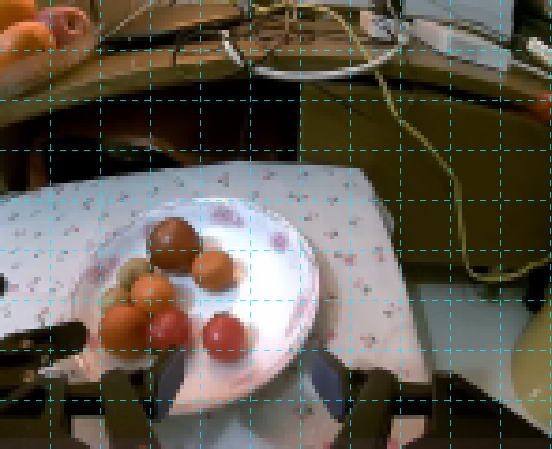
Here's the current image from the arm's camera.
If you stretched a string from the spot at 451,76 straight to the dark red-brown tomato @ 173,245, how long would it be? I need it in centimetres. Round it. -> 32 cm
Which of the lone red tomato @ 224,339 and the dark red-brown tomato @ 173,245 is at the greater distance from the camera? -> The dark red-brown tomato
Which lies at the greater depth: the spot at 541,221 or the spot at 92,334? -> The spot at 541,221
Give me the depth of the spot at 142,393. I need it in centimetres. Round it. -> 8 cm
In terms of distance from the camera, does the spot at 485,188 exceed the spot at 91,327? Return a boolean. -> True
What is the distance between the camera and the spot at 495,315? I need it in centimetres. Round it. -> 55 cm
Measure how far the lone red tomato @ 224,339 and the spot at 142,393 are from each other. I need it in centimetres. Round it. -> 12 cm
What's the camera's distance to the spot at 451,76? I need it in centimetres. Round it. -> 31 cm
